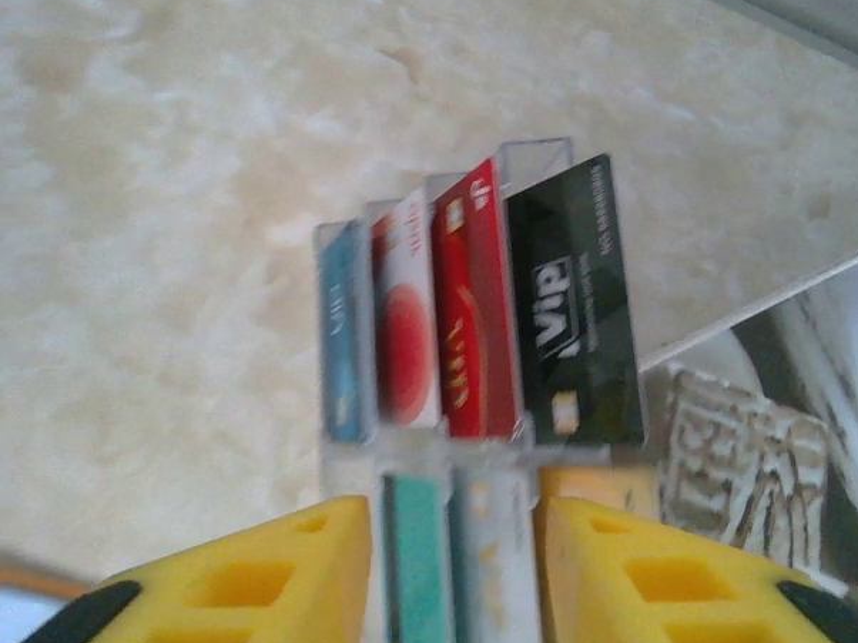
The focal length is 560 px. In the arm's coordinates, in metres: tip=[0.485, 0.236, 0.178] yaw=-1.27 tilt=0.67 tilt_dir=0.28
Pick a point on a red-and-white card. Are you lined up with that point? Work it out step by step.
Red-and-white card: at (402, 321)
Going straight down, the gripper lands at: (453, 482)
Gap right in the image ~ -0.018 m
Gap up in the image ~ 0.056 m
Image right, in the arm's axes = (cos(yaw), sin(yaw)) = (cos(-1.27), sin(-1.27)) = (0.296, -0.955)
Image up, in the arm's axes = (-sin(yaw), cos(yaw)) = (0.955, 0.296)
Move = gap right * image right + gap up * image up = -0.018 * (0.296, -0.955) + 0.056 * (0.955, 0.296) = (0.048, 0.034) m
New position = tip + move = (0.485, 0.236) + (0.048, 0.034) = (0.533, 0.270) m
Distance to move = sqrt(0.048**2 + 0.034**2) = 0.059 m
Lined up (within 0.02 m)? 0.059 >= 0.02, so no
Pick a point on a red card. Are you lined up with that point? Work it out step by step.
Red card: at (471, 307)
Going straight down, the gripper lands at: (453, 482)
Gap right in the image ~ 0.006 m
Gap up in the image ~ 0.056 m
Image right, in the arm's axes = (cos(yaw), sin(yaw)) = (cos(-1.27), sin(-1.27)) = (0.296, -0.955)
Image up, in the arm's axes = (-sin(yaw), cos(yaw)) = (0.955, 0.296)
Move = gap right * image right + gap up * image up = 0.006 * (0.296, -0.955) + 0.056 * (0.955, 0.296) = (0.055, 0.011) m
New position = tip + move = (0.485, 0.236) + (0.055, 0.011) = (0.540, 0.247) m
Distance to move = sqrt(0.055**2 + 0.011**2) = 0.056 m
Lined up (within 0.02 m)? 0.056 >= 0.02, so no
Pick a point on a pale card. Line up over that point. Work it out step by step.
Pale card: at (493, 563)
Going straight down, the gripper lands at: (453, 482)
Gap right in the image ~ 0.012 m
Gap up in the image ~ -0.025 m
Image right, in the arm's axes = (cos(yaw), sin(yaw)) = (cos(-1.27), sin(-1.27)) = (0.296, -0.955)
Image up, in the arm's axes = (-sin(yaw), cos(yaw)) = (0.955, 0.296)
Move = gap right * image right + gap up * image up = 0.012 * (0.296, -0.955) + (-0.025) * (0.955, 0.296) = (-0.020, -0.019) m
New position = tip + move = (0.485, 0.236) + (-0.020, -0.019) = (0.465, 0.217) m
Distance to move = sqrt((-0.020)**2 + (-0.019)**2) = 0.028 m
Lined up to begin with (within 0.02 m)? 0.028 >= 0.02, so no
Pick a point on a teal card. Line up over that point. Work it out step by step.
Teal card: at (414, 563)
Going straight down, the gripper lands at: (453, 482)
Gap right in the image ~ -0.013 m
Gap up in the image ~ -0.028 m
Image right, in the arm's axes = (cos(yaw), sin(yaw)) = (cos(-1.27), sin(-1.27)) = (0.296, -0.955)
Image up, in the arm's axes = (-sin(yaw), cos(yaw)) = (0.955, 0.296)
Move = gap right * image right + gap up * image up = -0.013 * (0.296, -0.955) + (-0.028) * (0.955, 0.296) = (-0.031, 0.004) m
New position = tip + move = (0.485, 0.236) + (-0.031, 0.004) = (0.454, 0.240) m
Distance to move = sqrt((-0.031)**2 + 0.004**2) = 0.031 m
Lined up to begin with (within 0.02 m)? 0.031 >= 0.02, so no
